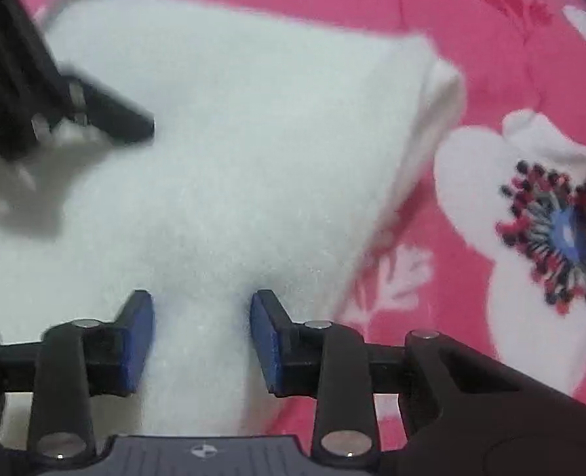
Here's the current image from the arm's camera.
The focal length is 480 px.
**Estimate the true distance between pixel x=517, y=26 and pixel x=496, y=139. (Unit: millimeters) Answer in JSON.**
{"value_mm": 197}

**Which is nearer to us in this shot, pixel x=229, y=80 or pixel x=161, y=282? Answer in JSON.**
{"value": "pixel x=161, y=282"}

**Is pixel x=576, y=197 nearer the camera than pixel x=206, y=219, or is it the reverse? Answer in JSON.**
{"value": "pixel x=206, y=219"}

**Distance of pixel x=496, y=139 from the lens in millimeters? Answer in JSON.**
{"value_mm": 327}

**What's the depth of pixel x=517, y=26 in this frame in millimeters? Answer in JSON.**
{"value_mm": 433}

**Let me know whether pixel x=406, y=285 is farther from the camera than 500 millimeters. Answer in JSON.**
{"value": false}

